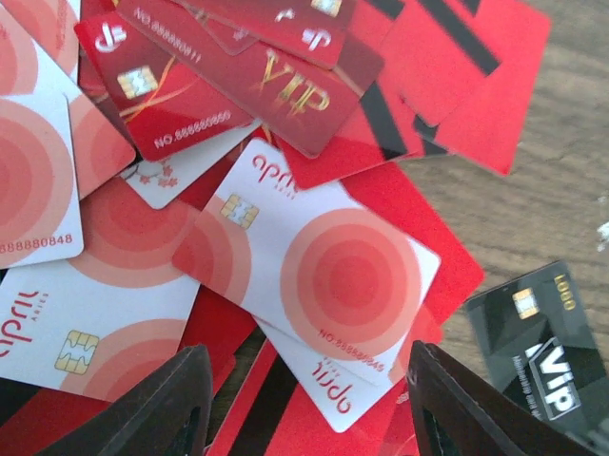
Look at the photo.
Which side should I shove the black card at (536, 341) from, left or right, so it slides out of the frame across the closer side edge?
left
Slicing the image top to bottom at a point between the black card at (536, 341) and the red credit card at (169, 109), would the red credit card at (169, 109) be in the right or left half?
left
